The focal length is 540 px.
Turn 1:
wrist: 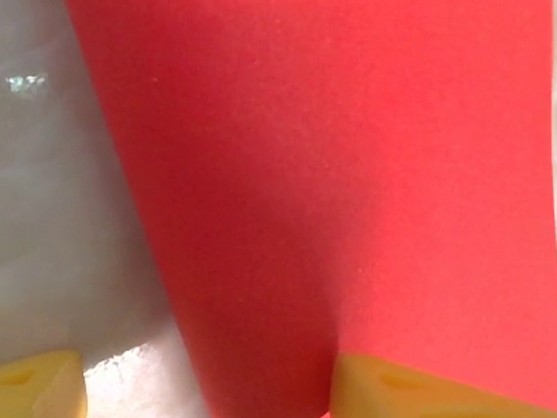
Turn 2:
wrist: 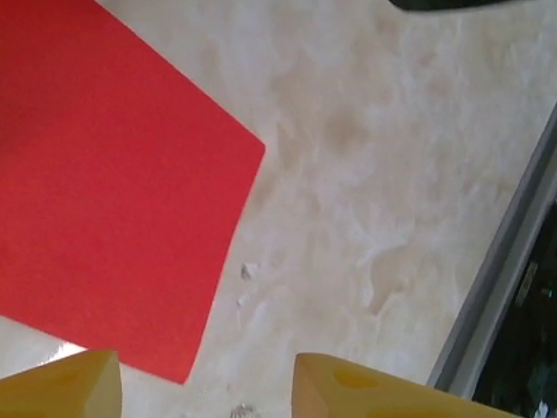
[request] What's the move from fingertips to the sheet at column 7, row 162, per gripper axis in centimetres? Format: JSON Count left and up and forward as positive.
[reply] {"left_cm": 5.6, "up_cm": 1.1, "forward_cm": 6.7}
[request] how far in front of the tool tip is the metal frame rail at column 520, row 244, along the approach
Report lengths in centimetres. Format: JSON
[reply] {"estimate_cm": 25.7}
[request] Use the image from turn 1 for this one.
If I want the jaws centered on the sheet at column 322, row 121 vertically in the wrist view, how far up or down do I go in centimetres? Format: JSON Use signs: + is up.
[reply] {"up_cm": 3.6}
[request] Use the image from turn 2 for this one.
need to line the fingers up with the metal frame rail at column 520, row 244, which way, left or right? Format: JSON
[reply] {"estimate": "right"}
